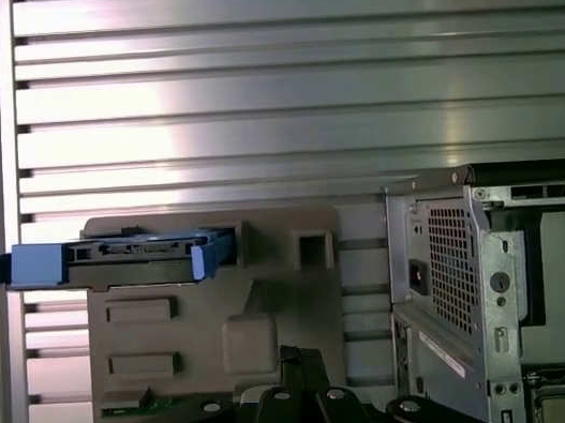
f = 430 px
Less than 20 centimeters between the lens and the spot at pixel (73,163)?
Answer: No.
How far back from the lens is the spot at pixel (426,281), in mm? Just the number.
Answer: 316
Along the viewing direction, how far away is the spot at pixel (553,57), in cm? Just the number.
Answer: 37.6
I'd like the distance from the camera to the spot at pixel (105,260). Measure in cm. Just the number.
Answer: 21.6
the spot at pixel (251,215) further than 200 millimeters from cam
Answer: Yes.
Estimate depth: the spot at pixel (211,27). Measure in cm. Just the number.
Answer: 37.2
